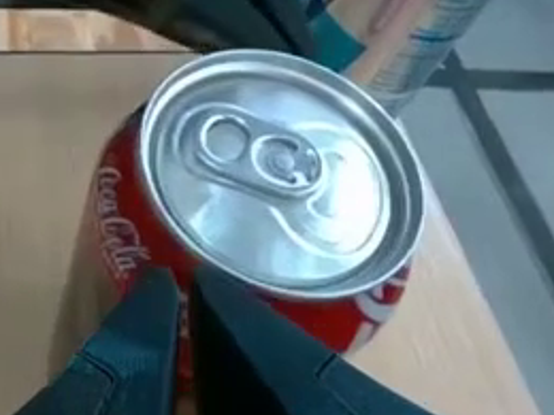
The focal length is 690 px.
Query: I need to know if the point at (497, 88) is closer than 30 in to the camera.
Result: No.
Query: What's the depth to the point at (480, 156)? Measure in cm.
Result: The camera is 189.2 cm from the point at (480, 156).
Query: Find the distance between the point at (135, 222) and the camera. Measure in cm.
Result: About 11.8 cm from the camera.
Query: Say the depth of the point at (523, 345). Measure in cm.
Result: The depth is 161.2 cm.
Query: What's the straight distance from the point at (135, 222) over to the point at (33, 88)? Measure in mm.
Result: ~178 mm
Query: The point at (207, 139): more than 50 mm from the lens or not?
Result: Yes.
